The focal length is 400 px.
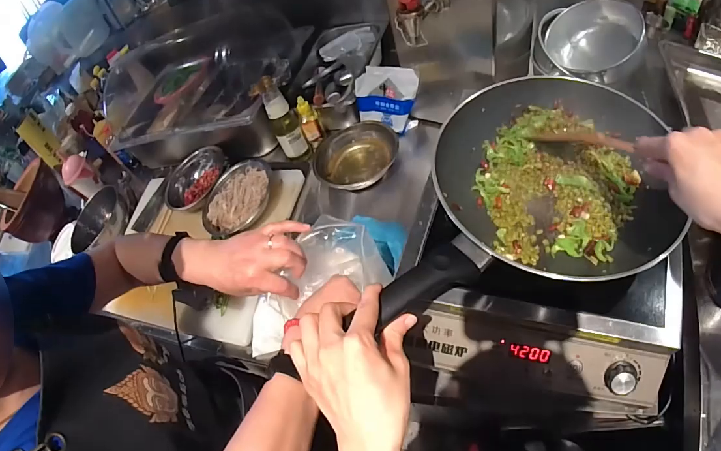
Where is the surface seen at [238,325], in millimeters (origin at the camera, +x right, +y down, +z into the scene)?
(-211, 155, 632)

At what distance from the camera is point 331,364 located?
0.28 metres

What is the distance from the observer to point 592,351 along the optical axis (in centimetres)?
38.3

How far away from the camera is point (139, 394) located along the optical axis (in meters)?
0.37

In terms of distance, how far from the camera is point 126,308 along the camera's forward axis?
0.74 metres

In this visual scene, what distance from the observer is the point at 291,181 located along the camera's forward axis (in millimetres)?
768

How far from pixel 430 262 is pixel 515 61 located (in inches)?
21.91

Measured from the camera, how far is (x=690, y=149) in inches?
8.21

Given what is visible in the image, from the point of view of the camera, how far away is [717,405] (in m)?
0.29

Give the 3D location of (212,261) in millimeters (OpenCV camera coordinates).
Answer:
(-185, 36, 469)

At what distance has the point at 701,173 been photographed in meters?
0.20

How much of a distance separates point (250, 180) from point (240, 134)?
16.5 centimetres

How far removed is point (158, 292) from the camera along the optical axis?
2.424 feet

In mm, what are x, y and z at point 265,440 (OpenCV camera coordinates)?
(-93, 178, 307)
